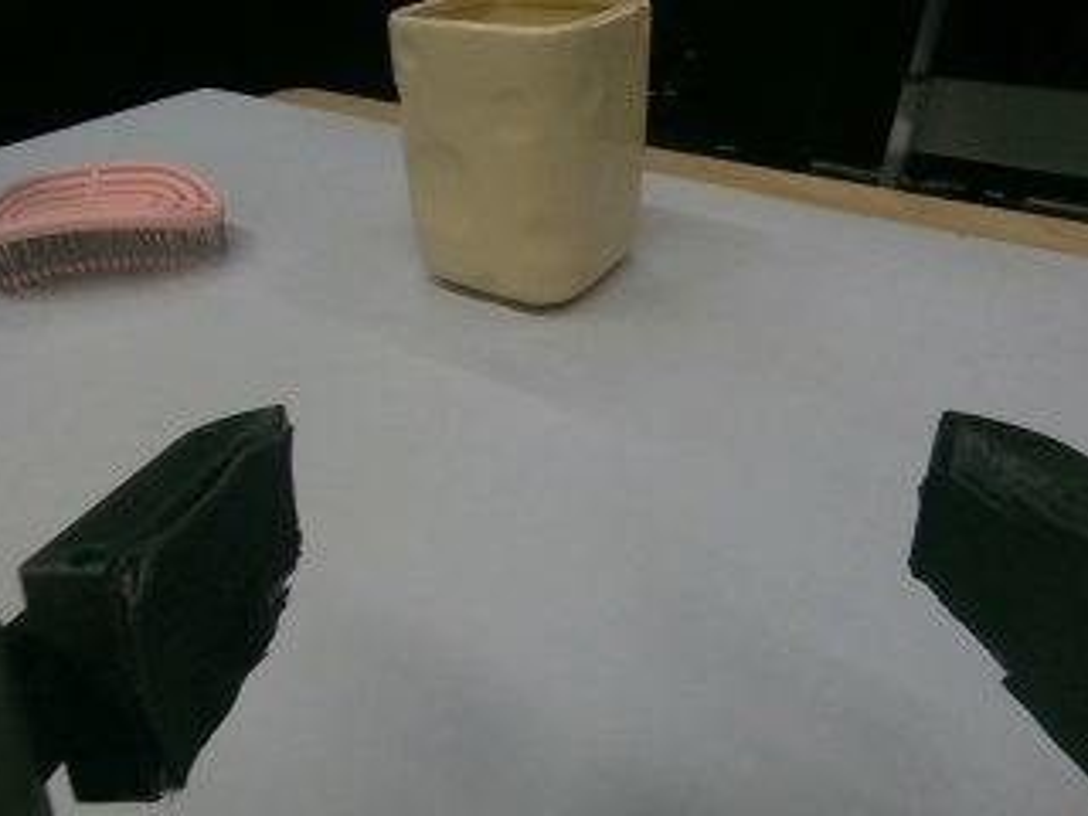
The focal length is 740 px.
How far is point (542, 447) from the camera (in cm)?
24.7
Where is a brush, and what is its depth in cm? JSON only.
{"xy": [93, 222], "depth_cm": 33.2}
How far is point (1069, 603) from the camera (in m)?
0.07
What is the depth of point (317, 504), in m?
0.23
